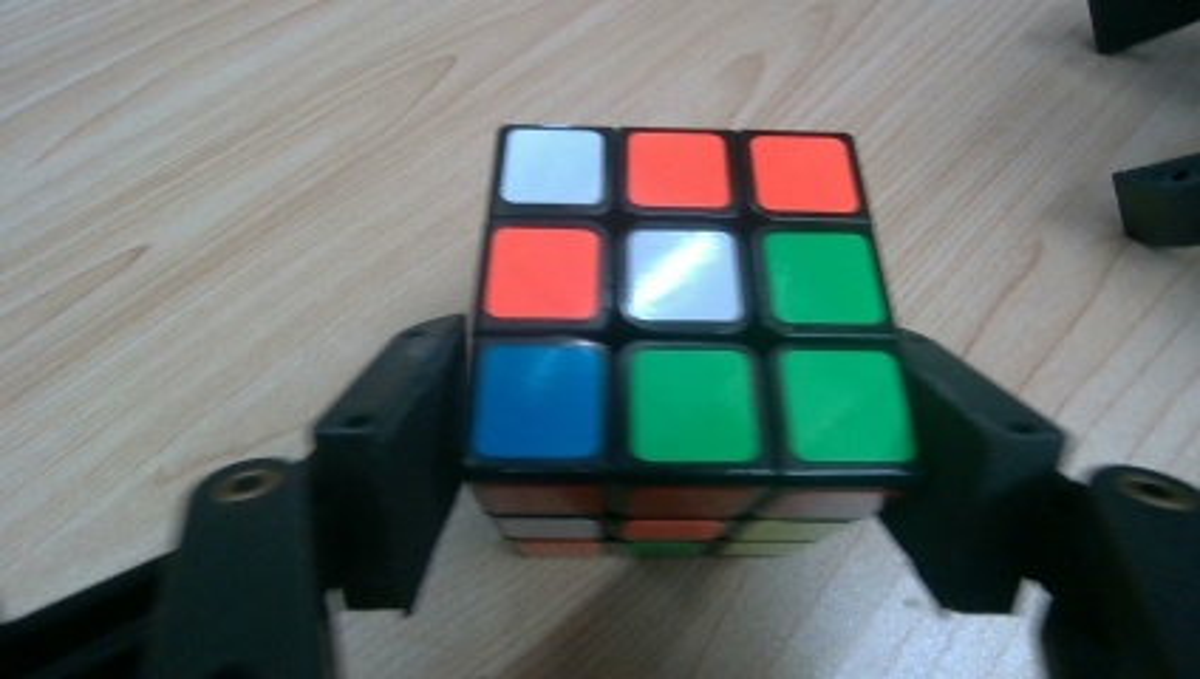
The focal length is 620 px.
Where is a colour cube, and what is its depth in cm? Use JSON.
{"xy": [689, 428], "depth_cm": 7.2}
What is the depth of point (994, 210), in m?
0.159
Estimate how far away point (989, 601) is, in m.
0.072
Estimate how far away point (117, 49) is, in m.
0.185
